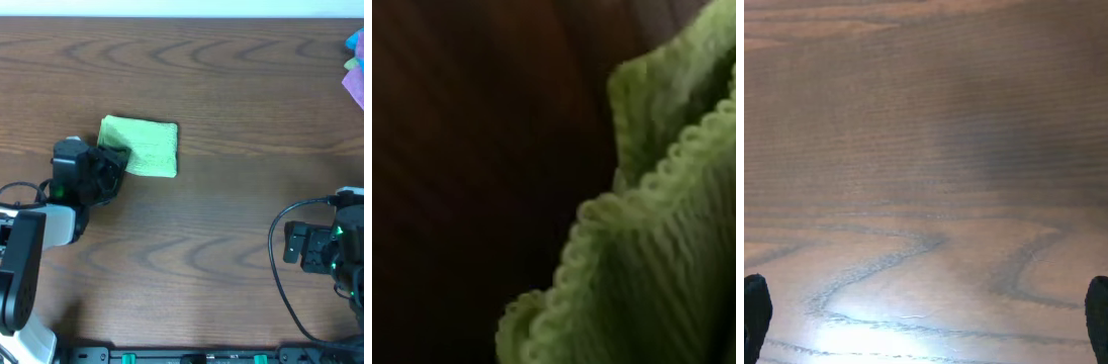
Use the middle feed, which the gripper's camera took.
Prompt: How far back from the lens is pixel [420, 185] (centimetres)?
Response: I'd say 7.3 cm.

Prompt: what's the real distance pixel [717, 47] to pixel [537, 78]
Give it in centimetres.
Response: Around 3.1 cm.

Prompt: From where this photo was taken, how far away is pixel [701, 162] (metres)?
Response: Depth: 0.059 m.

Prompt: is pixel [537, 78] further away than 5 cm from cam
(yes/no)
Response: Yes.

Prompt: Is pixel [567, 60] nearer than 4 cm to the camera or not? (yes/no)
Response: No.

